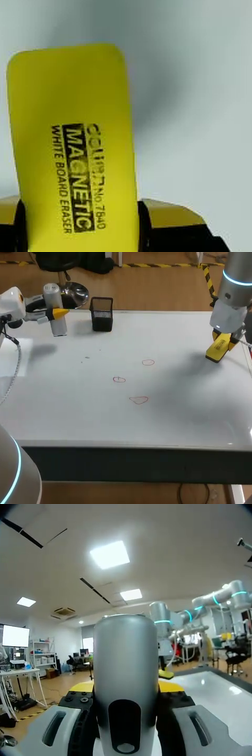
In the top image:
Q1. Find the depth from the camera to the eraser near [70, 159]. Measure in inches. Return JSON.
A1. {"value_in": 3.7}

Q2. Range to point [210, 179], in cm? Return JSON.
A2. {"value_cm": 19.3}

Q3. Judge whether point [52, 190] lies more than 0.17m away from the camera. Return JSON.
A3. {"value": false}

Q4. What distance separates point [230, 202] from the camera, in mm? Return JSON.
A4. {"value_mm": 201}

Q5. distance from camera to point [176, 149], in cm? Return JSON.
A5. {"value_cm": 18.3}

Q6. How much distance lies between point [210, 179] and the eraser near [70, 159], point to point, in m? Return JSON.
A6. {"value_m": 0.135}

